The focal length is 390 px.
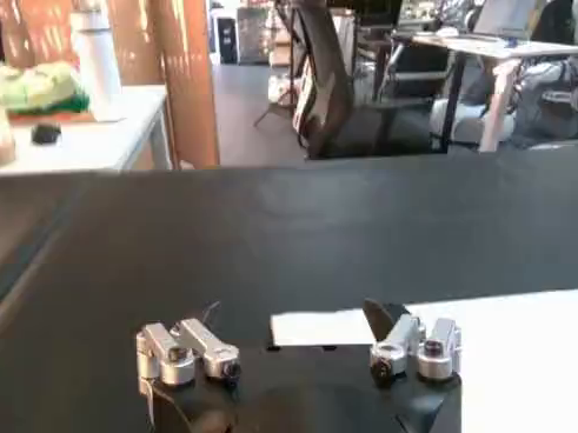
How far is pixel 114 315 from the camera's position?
30.5cm

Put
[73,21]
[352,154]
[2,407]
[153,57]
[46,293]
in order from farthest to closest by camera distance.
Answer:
[153,57], [352,154], [73,21], [46,293], [2,407]

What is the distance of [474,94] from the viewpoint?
2740mm

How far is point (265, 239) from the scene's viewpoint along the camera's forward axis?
39.4 cm

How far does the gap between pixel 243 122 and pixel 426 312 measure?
3.285 metres

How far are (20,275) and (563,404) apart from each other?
430mm

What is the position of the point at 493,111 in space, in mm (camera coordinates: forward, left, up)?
(1784, -926, 477)

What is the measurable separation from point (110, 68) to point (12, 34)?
1.701 metres

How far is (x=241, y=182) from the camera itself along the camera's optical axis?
500 millimetres

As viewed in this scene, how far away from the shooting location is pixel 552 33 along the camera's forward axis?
1991mm

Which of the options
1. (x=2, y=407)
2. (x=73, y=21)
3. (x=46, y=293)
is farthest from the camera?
(x=73, y=21)

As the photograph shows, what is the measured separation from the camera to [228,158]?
2729 mm

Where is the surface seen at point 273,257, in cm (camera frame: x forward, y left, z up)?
(36.9, 1.5, -3.9)

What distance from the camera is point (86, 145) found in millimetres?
651

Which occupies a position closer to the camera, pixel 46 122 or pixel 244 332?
pixel 244 332

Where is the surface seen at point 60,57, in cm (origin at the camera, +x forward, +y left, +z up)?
(187.7, 113.5, 79.3)

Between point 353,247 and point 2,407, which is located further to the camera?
point 353,247

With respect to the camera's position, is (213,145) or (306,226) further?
(213,145)

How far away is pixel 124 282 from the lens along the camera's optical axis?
0.340 meters

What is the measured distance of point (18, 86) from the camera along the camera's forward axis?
2.434 ft

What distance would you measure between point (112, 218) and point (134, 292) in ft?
0.450

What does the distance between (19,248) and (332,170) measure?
14.82 inches

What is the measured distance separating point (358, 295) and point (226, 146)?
272.3 centimetres
